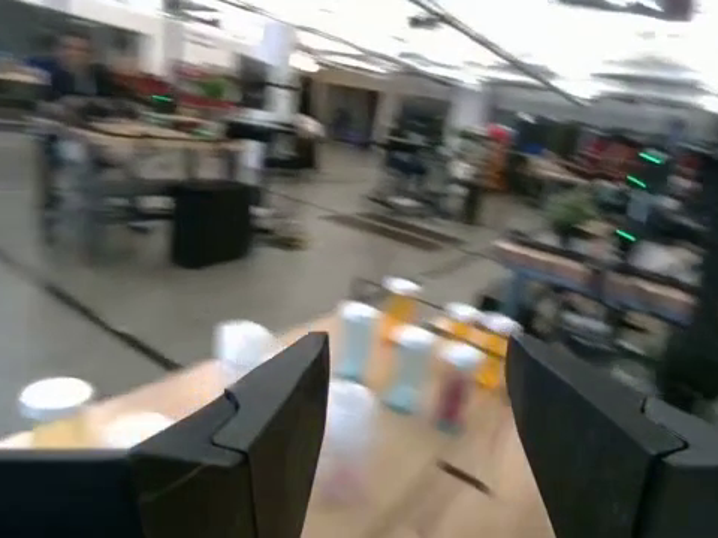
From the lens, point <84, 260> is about 10.4 feet away.
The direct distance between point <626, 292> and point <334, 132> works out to 14.7 feet.
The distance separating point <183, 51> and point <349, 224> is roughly 7.4 feet.
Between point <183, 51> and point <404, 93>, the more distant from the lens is point <404, 93>.
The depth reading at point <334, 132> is 18.2 feet.
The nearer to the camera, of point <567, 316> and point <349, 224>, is point <567, 316>.
